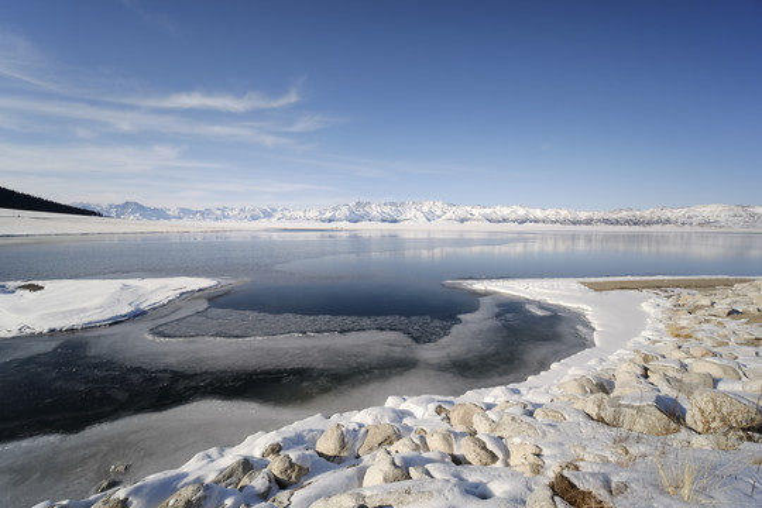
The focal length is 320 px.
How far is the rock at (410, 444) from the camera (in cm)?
329.1
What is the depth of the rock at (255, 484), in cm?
276.8
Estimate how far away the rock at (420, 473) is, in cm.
267.4
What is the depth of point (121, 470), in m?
3.909
